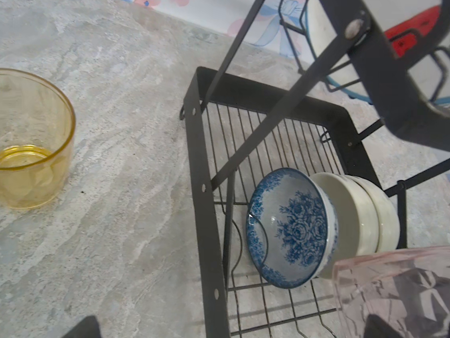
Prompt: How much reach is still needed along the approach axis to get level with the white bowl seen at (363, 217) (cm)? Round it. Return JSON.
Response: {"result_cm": 16}

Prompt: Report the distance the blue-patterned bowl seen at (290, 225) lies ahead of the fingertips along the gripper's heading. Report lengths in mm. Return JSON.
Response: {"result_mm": 206}

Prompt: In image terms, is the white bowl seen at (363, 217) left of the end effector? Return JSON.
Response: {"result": false}

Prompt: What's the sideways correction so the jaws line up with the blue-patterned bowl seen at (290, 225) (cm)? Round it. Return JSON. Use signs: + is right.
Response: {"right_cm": 7}

